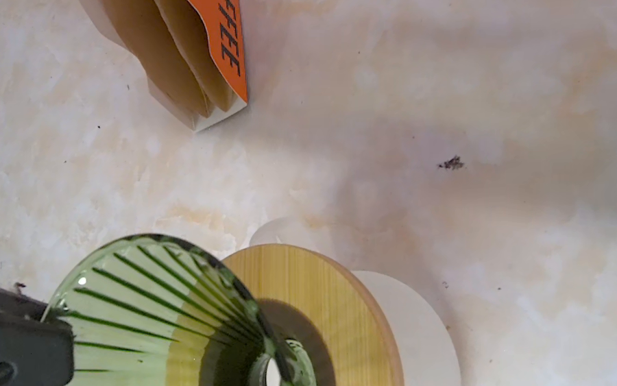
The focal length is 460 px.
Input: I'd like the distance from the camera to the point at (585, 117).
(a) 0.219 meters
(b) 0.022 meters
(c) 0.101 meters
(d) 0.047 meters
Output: (a)
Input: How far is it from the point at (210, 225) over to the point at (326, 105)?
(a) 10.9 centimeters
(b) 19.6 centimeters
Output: (a)
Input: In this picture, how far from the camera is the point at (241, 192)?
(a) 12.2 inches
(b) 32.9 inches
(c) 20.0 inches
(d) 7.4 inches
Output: (a)
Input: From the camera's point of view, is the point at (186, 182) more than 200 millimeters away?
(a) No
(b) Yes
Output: (b)
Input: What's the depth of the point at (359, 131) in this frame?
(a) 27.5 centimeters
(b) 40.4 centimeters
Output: (a)
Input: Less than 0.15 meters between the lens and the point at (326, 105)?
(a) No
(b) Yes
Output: (a)
